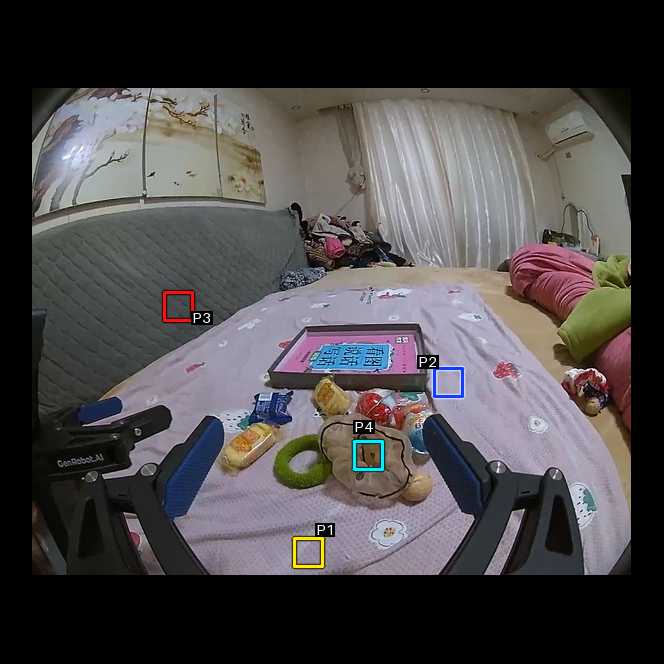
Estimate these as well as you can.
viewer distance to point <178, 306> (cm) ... 77.7
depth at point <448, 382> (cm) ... 38.2
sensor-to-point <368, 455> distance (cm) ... 23.5
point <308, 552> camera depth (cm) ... 14.9
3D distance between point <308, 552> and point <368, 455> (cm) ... 12.6
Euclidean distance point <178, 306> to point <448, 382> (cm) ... 90.1
